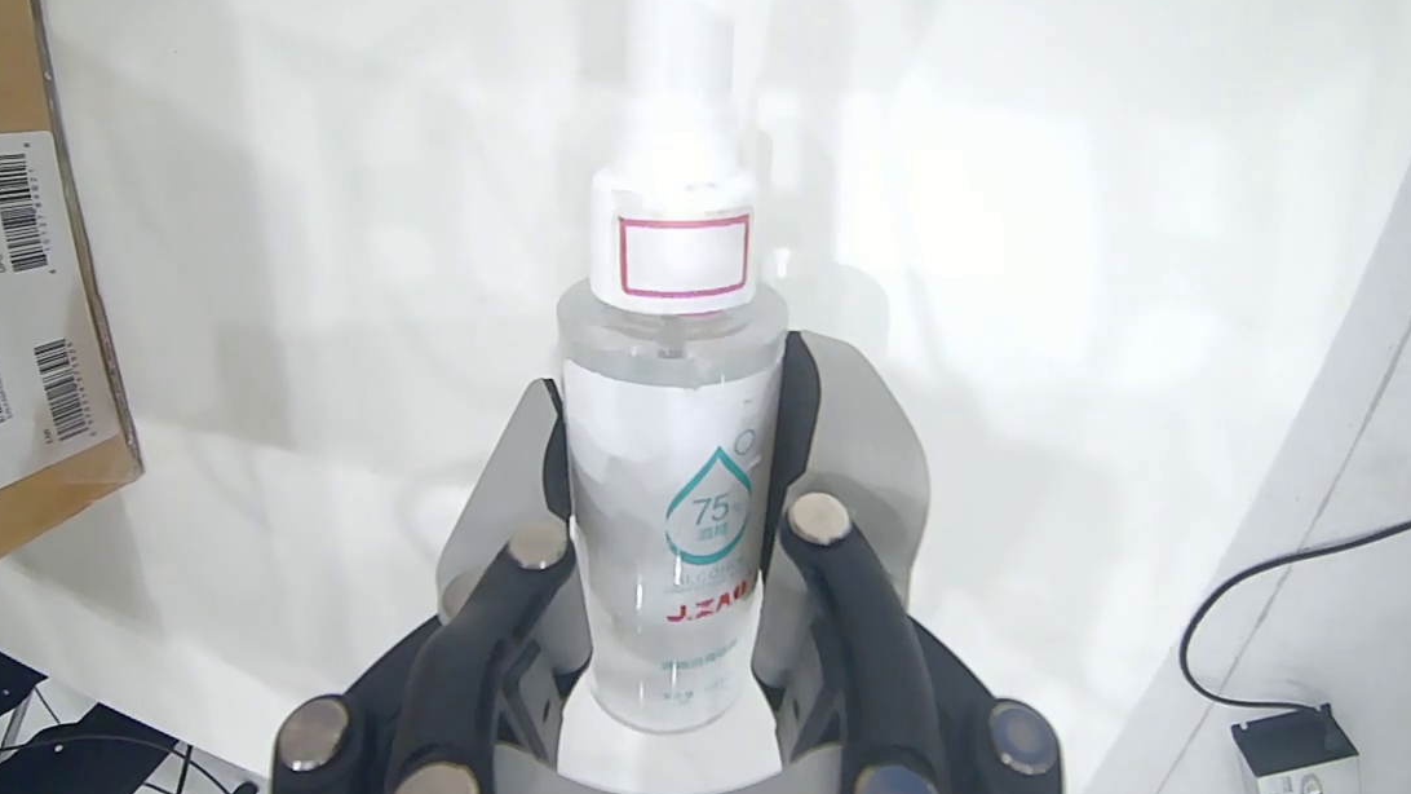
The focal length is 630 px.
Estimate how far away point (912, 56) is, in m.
0.11
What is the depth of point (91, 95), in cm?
16.0
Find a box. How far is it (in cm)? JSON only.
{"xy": [57, 440], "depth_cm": 18.1}
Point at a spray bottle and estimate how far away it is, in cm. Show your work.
Location: (671, 335)
Opposite edges: (561, 354), (781, 354)
Span in the image = 781 - 561 = 220 px
True span ≈ 3.4 cm
Depth = focal length · true span / span in the image = 630 · 3.4 / 220 = 9.7 cm
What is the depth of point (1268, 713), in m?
0.75
